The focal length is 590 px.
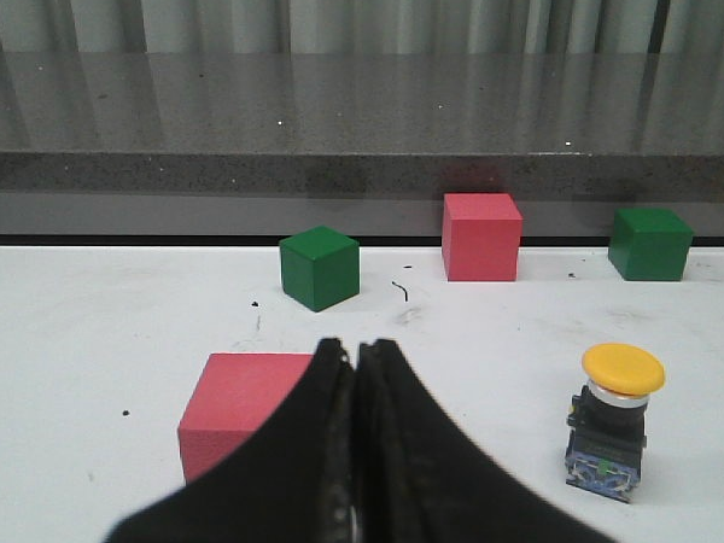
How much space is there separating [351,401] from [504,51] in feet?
3.817

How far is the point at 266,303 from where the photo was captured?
0.492 m

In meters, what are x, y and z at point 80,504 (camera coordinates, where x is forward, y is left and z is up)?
(0.317, 0.147, -0.122)

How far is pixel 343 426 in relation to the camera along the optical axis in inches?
3.63

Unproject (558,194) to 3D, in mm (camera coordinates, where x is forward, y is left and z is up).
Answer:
(555, -184, 72)

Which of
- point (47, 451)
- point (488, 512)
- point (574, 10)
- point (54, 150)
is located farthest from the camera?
point (574, 10)

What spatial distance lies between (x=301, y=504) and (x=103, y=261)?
551mm

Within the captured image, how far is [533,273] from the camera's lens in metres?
0.533

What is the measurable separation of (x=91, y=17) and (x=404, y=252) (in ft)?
2.887

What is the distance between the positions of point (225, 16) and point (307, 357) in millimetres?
971

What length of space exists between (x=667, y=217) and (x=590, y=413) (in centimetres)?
28.7

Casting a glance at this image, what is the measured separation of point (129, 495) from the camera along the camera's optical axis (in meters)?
0.323

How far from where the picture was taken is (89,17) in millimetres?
1092

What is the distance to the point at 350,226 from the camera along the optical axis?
582 millimetres

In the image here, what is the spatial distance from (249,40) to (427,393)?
3.738 feet

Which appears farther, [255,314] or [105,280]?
[105,280]

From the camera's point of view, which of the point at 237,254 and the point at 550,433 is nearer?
the point at 550,433

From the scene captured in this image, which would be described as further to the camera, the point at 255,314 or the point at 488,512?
the point at 255,314

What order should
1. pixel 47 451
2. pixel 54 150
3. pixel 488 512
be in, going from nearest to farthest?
pixel 488 512
pixel 47 451
pixel 54 150

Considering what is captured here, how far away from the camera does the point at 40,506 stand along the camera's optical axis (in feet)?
1.040

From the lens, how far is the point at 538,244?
0.584 m

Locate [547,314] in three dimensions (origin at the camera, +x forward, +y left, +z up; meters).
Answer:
(0.475, -0.148, -0.034)

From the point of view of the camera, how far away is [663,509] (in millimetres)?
311
